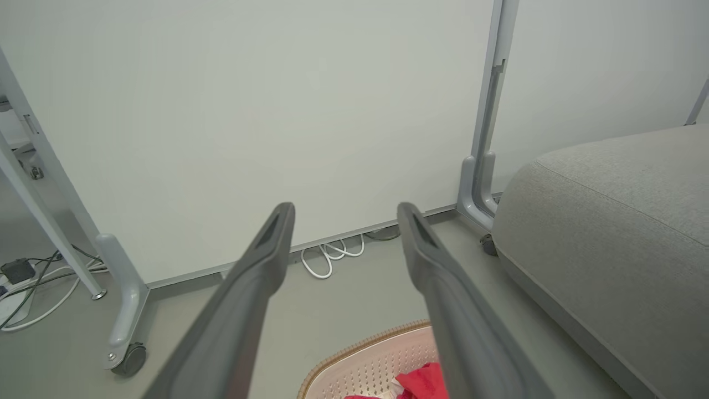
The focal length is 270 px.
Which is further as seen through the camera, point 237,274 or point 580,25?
point 580,25

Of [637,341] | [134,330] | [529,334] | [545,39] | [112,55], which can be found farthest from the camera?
[545,39]

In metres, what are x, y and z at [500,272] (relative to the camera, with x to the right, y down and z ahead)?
(0.393, 0.220, 0.711)

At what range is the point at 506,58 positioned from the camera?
0.693 meters

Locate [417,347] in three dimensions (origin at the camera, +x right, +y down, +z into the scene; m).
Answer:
(0.112, 0.268, 0.456)

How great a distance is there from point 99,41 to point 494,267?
0.977 meters

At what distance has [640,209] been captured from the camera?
0.372 meters

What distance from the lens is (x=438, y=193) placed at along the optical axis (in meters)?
0.830

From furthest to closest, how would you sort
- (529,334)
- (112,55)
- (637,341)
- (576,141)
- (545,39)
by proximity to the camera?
(576,141) > (545,39) > (529,334) > (112,55) > (637,341)

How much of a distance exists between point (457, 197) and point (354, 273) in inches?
15.98

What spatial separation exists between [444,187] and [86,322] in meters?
1.038

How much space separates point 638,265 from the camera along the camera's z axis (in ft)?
1.170

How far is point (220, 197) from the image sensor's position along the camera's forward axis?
620 millimetres

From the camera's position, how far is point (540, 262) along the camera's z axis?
51.8cm

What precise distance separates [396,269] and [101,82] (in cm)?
75.9

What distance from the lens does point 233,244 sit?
686mm

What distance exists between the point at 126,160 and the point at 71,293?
566mm

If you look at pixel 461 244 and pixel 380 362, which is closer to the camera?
pixel 380 362

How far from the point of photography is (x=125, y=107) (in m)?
0.488

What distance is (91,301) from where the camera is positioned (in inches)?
28.41

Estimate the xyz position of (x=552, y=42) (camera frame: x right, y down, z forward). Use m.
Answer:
(0.543, -0.400, 0.712)

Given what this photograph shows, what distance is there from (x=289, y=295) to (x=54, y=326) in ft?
2.025

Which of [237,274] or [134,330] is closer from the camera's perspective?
[237,274]
